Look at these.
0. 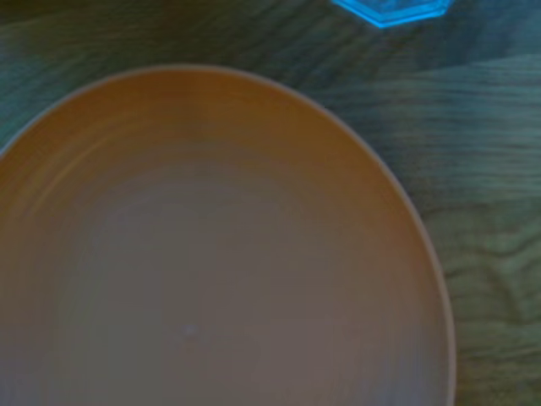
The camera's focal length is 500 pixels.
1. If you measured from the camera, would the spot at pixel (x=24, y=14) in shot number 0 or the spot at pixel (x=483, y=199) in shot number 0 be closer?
spot at pixel (x=483, y=199) in shot number 0
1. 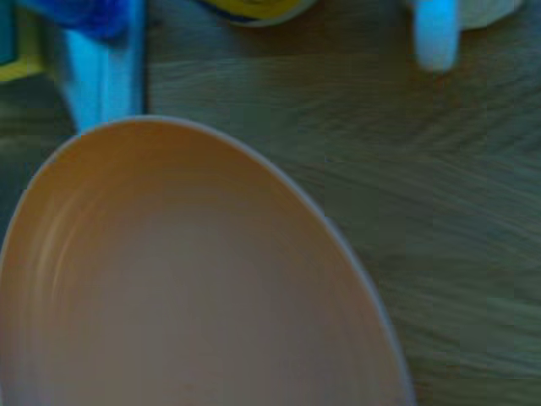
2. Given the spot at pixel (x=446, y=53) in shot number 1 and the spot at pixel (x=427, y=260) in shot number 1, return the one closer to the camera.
spot at pixel (x=446, y=53) in shot number 1
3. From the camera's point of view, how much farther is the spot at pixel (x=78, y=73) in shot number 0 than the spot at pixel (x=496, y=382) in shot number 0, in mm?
38
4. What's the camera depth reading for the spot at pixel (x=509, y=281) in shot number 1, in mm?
237
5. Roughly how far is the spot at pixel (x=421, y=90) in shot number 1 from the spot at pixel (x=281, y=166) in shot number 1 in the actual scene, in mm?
82
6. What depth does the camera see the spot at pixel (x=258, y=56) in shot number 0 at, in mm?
208
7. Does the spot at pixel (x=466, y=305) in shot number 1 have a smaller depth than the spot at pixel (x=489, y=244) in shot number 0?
No
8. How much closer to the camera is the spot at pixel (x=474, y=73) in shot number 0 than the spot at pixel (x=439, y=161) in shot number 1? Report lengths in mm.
57
